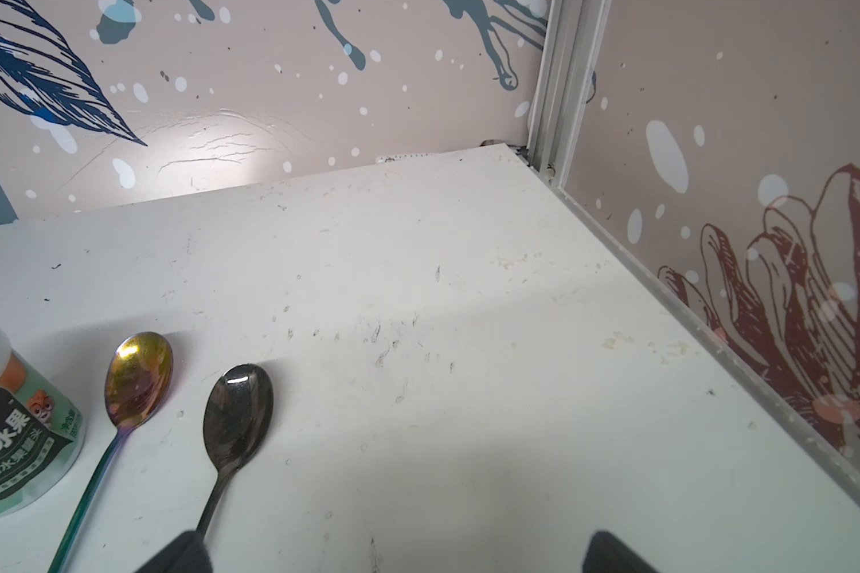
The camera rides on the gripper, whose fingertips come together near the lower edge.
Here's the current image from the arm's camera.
The gap between the jaw tips and the iridescent spoon seen at (x=139, y=375) is about 19.6 cm.
